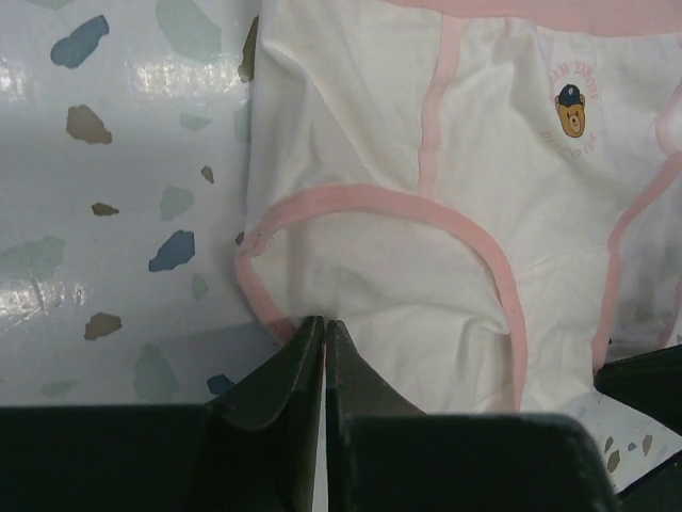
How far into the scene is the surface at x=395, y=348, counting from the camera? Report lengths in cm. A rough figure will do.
Around 18 cm.
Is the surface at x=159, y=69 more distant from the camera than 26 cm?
No.
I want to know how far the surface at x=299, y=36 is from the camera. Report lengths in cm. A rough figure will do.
It's roughly 12 cm from the lens.
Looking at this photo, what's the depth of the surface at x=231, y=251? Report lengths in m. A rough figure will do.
Around 0.13 m.
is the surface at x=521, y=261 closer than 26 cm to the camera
Yes.
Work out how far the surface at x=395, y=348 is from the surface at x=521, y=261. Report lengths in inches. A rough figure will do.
That's roughly 3 in.
